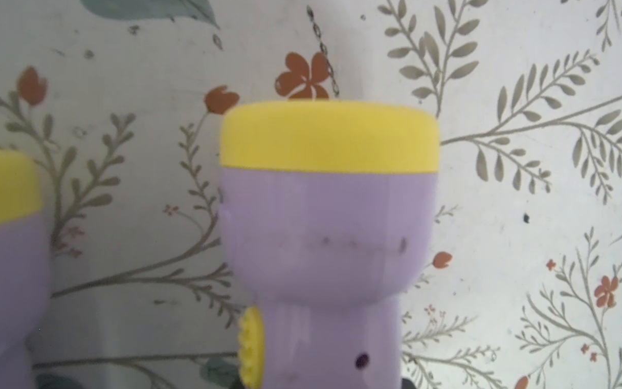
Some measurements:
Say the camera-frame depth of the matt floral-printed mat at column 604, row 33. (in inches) I'd estimate 4.7 inches.
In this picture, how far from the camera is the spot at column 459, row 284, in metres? 0.113 metres or so.
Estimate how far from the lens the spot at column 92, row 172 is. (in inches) Depth: 3.4 inches.
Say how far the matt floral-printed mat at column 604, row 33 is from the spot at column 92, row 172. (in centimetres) My estimate is 16.9 centimetres.
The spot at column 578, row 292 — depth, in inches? The camera is 5.0 inches from the spot at column 578, row 292.
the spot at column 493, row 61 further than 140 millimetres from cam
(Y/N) N.
